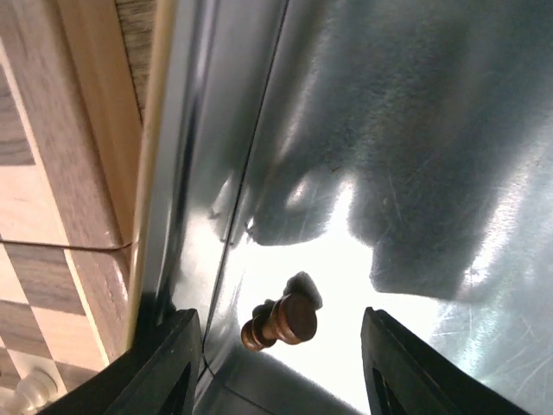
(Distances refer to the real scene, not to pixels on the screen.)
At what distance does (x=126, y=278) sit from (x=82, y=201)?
2.9 centimetres

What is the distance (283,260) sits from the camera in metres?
0.116

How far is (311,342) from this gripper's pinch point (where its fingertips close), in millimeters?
35

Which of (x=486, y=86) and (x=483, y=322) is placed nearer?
(x=486, y=86)

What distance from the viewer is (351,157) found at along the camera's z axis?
3.78 inches

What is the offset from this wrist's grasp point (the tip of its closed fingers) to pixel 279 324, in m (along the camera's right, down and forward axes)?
(0.000, 0.003, 0.013)

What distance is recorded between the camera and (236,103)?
0.277ft

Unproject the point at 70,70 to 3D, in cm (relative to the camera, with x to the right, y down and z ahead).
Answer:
(-5.6, -3.7, 9.1)

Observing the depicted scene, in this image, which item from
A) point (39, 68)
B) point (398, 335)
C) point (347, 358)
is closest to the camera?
point (398, 335)

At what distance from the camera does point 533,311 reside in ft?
0.310

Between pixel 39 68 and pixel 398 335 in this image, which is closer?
pixel 398 335

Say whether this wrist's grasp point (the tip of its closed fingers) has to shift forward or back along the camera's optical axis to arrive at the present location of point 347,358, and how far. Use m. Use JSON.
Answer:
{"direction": "forward", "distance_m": 0.026}

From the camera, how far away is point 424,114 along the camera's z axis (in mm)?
86

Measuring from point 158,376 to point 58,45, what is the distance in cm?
8.7

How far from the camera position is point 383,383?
0.264 ft

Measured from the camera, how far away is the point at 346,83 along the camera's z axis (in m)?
0.090

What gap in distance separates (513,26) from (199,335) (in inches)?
4.31

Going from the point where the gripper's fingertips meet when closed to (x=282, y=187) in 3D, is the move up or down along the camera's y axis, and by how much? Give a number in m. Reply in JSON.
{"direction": "up", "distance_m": 0.041}

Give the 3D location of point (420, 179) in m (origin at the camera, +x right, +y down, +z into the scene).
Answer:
(0.040, -0.008, 0.091)

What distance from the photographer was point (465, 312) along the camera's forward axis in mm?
101

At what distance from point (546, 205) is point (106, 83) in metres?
0.126

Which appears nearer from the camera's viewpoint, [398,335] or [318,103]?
[398,335]

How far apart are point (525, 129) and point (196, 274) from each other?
0.307 ft

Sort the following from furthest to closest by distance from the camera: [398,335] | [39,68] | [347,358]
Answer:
[347,358], [39,68], [398,335]

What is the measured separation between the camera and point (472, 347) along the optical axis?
0.342 feet

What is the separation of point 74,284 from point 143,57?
0.083 metres

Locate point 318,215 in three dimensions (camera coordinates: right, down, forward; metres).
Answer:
(0.014, 0.003, 0.105)
